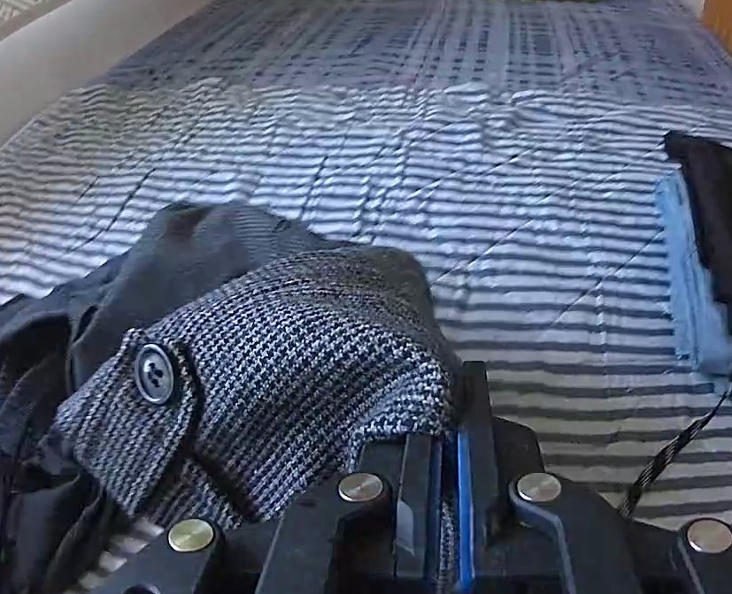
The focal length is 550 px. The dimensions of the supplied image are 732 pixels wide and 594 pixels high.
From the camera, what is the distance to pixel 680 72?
0.878 m

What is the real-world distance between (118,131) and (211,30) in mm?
555

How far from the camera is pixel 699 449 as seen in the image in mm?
344

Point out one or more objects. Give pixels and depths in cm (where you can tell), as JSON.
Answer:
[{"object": "grey houndstooth pants", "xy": [305, 358]}, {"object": "striped bed", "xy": [491, 155], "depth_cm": 65.7}]

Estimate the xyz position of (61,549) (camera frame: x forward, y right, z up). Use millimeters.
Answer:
(311, -220, -181)

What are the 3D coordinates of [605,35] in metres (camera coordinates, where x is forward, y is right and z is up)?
(1.029, 0.527, 0.583)

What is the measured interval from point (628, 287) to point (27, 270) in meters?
0.670

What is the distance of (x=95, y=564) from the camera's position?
0.325 meters

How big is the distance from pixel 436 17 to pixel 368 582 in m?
1.300

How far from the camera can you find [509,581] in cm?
6.7

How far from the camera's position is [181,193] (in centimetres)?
65.4

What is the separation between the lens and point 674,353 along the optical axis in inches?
16.22

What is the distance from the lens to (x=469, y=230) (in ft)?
1.813

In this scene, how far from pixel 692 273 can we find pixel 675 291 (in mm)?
24

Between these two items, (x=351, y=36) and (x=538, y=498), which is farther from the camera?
(x=351, y=36)

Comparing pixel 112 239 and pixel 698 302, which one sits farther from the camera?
pixel 112 239

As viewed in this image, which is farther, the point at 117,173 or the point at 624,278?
the point at 117,173

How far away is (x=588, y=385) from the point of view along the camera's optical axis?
1.321 ft
